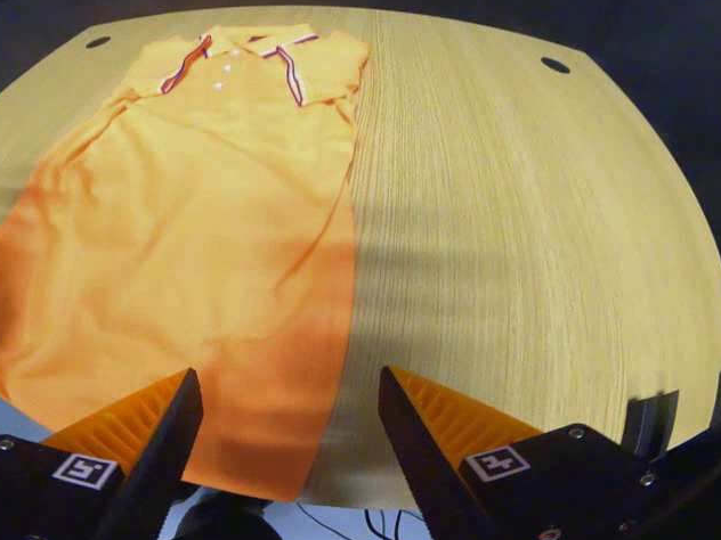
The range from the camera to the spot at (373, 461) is 173 millimetres.
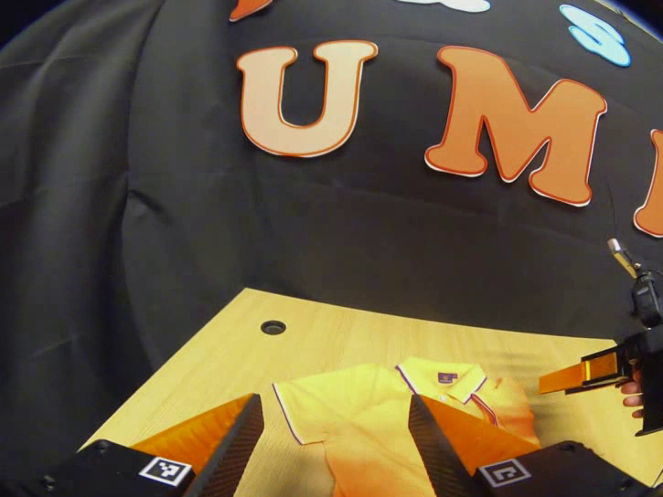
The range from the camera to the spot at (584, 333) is 578 millimetres.
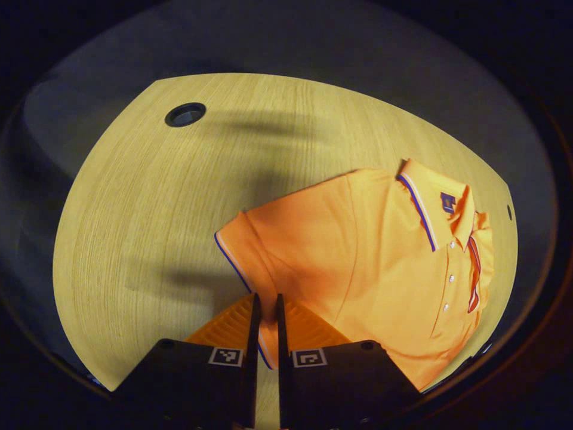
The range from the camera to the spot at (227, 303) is 144 millimetres.
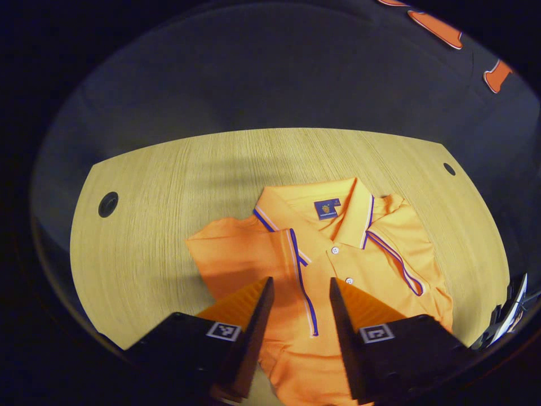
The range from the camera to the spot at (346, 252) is 206 millimetres.
